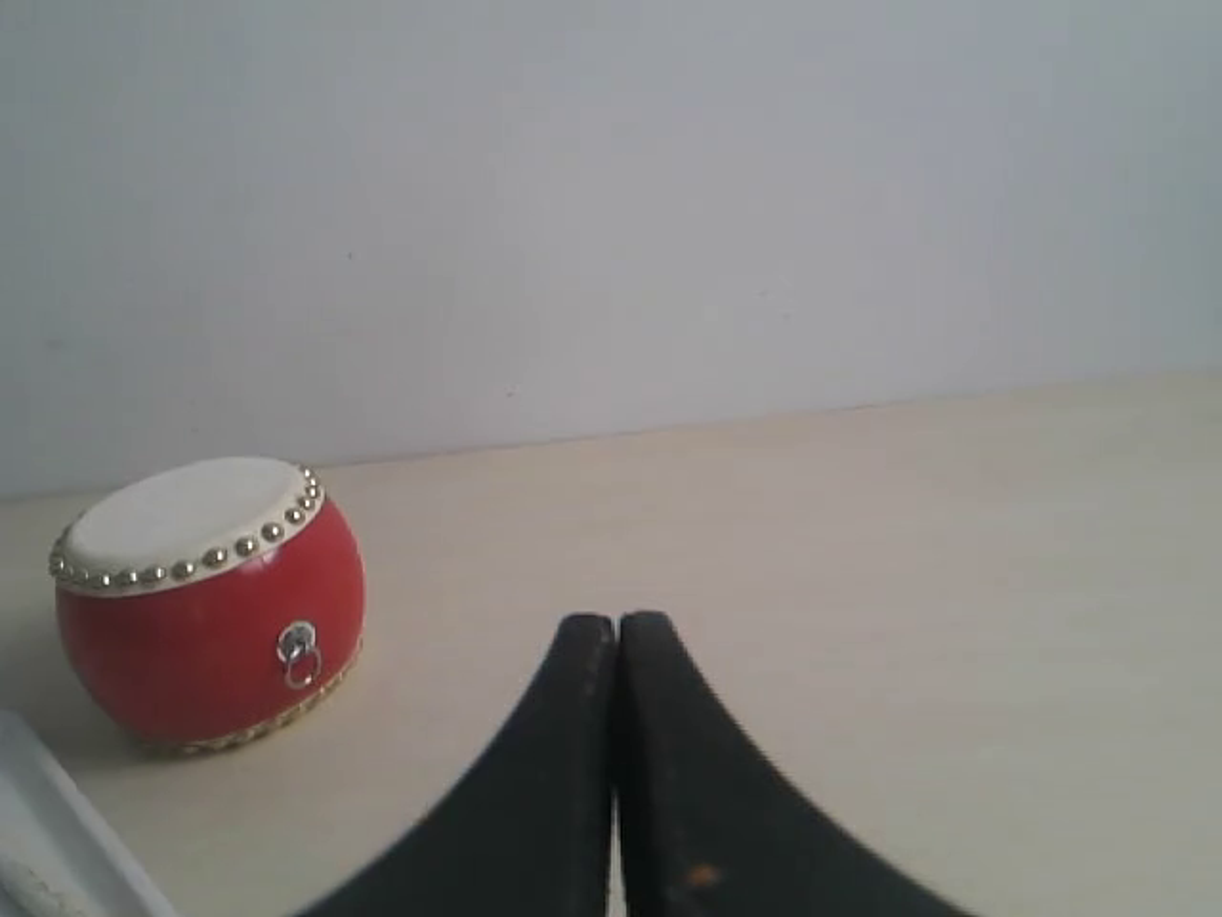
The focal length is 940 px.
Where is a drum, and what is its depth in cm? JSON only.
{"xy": [210, 612], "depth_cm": 41.2}
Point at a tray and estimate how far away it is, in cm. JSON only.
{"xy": [39, 841], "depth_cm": 39.2}
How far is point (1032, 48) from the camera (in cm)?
60.0
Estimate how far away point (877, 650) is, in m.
0.443
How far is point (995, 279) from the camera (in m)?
0.668
